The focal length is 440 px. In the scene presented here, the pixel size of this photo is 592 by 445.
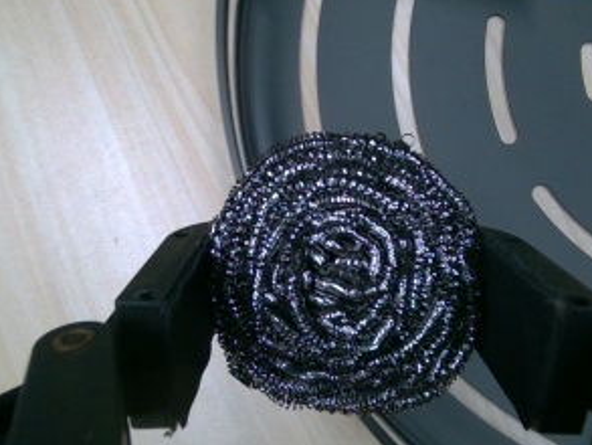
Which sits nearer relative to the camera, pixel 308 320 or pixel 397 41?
pixel 308 320

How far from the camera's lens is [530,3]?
0.624ft

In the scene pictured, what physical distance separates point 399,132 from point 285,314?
0.139 metres

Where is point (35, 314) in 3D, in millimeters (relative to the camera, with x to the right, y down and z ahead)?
(-117, 41, 196)

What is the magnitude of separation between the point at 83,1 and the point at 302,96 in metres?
0.113

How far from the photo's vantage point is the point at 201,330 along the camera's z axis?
7.7 cm

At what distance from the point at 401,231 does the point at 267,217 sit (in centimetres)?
2.2

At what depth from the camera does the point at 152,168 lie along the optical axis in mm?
197

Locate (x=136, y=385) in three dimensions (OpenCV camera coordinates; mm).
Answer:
(-23, 24, 64)

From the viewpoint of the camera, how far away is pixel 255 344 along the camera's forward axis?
0.074 metres

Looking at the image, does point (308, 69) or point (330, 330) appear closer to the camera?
point (330, 330)

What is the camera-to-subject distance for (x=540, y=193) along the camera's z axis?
18.6cm

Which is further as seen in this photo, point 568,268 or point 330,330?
point 568,268

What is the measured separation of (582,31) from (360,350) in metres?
0.194

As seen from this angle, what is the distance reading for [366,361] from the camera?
0.071 meters

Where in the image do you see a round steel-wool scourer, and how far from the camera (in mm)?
[342,272], 70 mm

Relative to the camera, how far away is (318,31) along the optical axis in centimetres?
19.5

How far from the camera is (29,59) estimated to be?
20.3 cm
